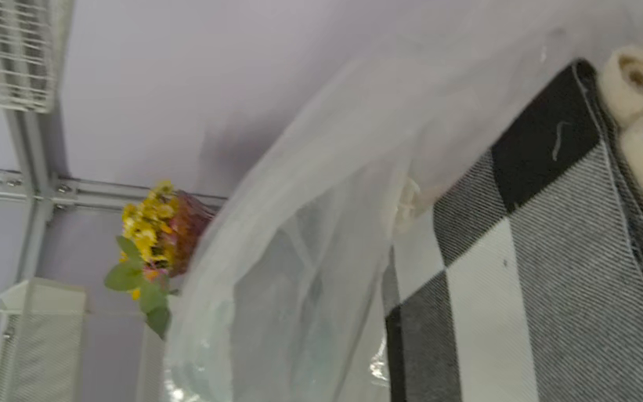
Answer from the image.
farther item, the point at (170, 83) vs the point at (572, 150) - The point at (170, 83).
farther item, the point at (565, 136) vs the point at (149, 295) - The point at (149, 295).
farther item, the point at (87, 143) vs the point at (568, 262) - The point at (87, 143).
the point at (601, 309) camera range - 10.0 inches.
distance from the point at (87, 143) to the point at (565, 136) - 24.1 inches.
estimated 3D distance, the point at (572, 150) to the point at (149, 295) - 18.7 inches.
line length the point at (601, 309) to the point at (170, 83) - 19.9 inches.
